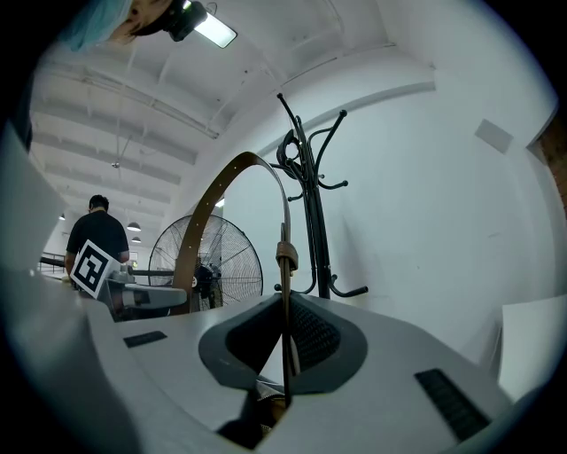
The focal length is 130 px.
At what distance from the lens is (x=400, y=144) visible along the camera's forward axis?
552 mm

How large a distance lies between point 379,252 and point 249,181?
3.952ft

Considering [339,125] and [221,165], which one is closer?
[339,125]

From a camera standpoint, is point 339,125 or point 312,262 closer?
point 312,262

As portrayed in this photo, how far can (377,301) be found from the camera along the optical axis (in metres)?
0.52

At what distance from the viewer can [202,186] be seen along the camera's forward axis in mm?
1960

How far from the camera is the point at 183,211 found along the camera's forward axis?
2.40m

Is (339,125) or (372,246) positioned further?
(339,125)

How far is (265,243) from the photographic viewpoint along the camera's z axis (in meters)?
0.99

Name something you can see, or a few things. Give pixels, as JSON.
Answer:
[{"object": "strap", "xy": [199, 221]}]

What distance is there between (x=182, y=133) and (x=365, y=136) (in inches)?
124.62

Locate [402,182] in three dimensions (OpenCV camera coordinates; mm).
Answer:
(601, -230, 538)

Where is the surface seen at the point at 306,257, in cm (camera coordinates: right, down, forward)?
(12.9, 18.4, 78.6)

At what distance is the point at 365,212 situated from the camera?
2.092 ft

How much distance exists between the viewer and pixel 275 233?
954 mm

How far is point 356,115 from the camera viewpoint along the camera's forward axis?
0.73 meters

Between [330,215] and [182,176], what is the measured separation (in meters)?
4.28

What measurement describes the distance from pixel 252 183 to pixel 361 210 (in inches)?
38.33
